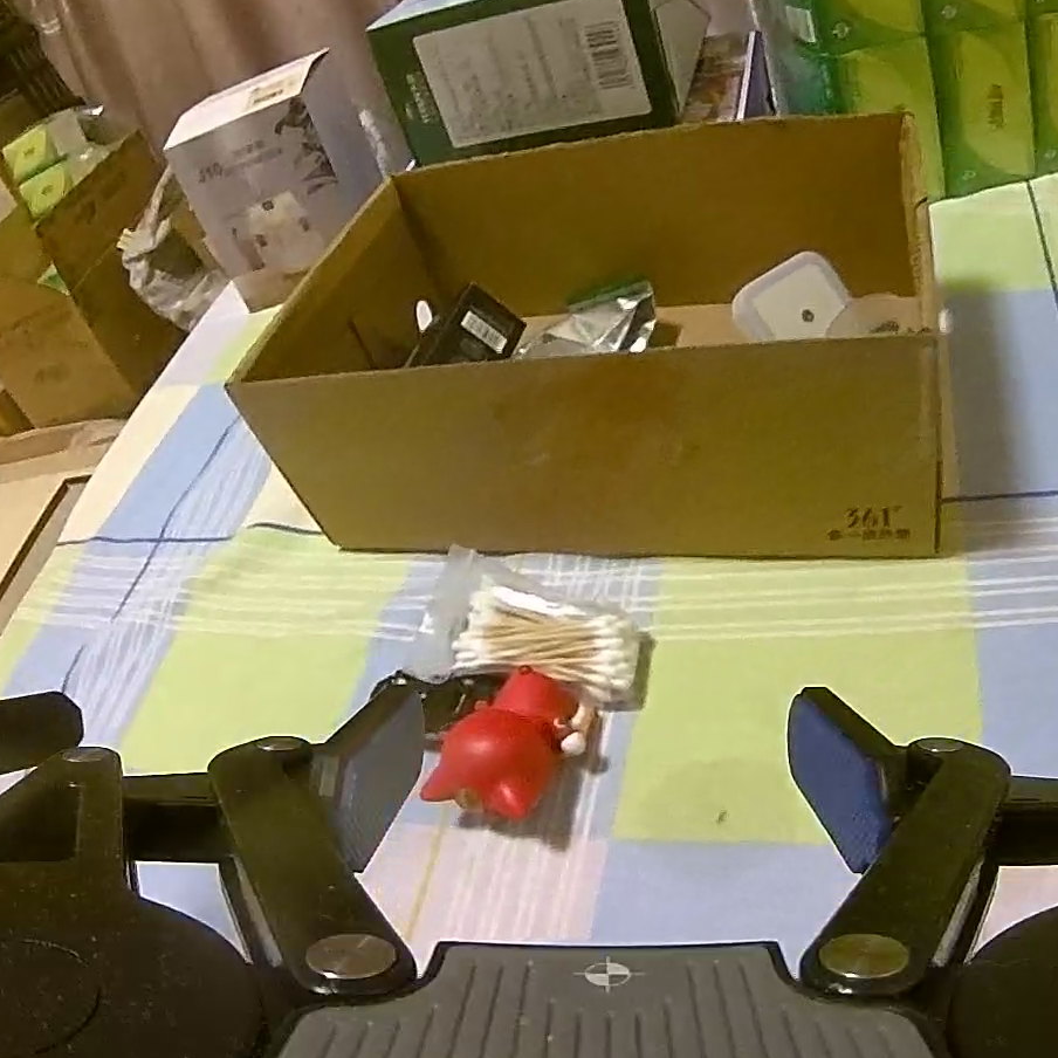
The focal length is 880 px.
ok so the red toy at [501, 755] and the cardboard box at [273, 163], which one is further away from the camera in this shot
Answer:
The cardboard box
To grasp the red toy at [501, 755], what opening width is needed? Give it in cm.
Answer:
Approx. 4.2 centimeters
